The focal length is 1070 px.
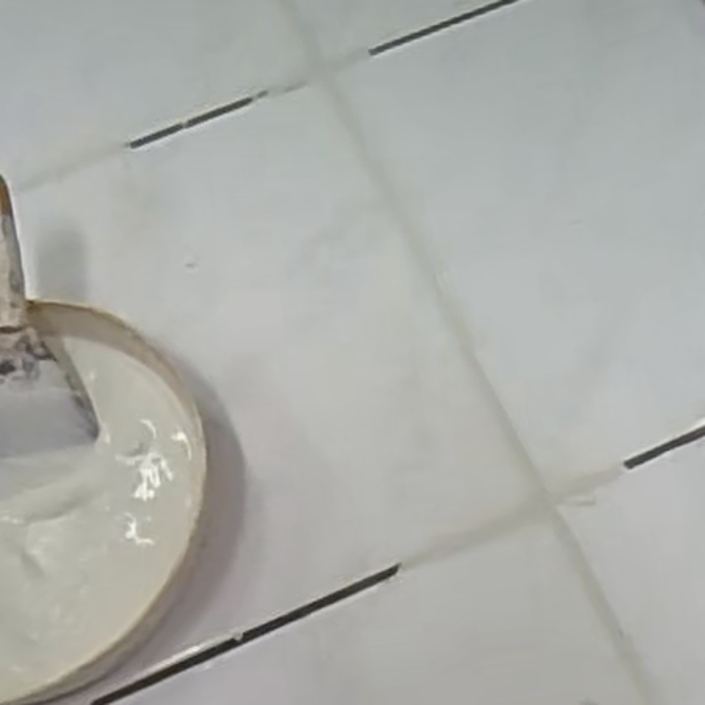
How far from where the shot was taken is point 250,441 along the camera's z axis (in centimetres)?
54.9

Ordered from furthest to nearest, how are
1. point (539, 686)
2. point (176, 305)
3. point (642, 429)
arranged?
point (176, 305)
point (642, 429)
point (539, 686)

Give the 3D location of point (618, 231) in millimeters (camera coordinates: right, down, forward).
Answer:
(149, -67, 592)

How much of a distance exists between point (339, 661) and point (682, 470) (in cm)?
19.7

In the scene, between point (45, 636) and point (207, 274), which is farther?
point (207, 274)

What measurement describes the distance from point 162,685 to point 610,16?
47.3cm

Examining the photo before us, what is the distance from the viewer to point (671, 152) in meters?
0.622

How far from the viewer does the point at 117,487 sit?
53.6cm

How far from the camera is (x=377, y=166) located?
62.0 centimetres

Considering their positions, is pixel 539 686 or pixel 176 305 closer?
pixel 539 686

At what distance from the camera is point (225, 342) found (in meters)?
0.577

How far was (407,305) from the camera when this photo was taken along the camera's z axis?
577mm

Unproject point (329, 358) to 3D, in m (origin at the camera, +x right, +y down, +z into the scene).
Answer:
(-0.012, 0.004, 0.565)

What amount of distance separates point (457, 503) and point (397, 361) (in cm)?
8.3

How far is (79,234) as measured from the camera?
2.025ft

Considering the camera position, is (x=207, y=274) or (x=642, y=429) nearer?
(x=642, y=429)

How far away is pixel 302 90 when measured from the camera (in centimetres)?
64.3

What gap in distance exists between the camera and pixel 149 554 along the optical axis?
0.518 meters

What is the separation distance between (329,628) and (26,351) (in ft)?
0.664

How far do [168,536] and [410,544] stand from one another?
117 millimetres

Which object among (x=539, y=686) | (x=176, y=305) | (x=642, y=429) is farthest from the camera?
(x=176, y=305)

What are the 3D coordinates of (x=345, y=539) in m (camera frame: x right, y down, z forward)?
(-0.003, 0.093, 0.524)

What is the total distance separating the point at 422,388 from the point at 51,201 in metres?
0.242
